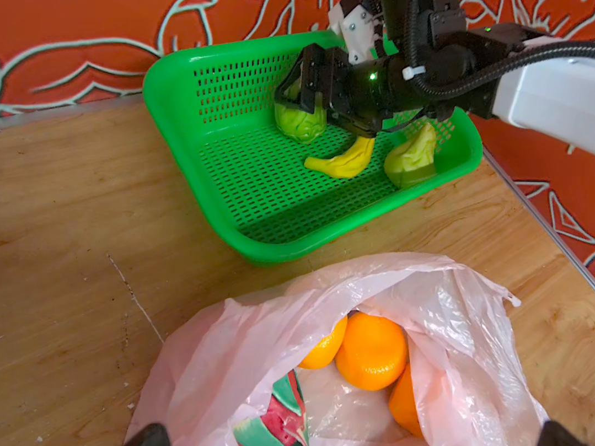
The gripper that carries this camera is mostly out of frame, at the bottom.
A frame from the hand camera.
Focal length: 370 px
<question>Would you say the banana at (344, 165) is less than 20 centimetres from the gripper's fingertips? Answer in JSON.</question>
<answer>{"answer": false}</answer>
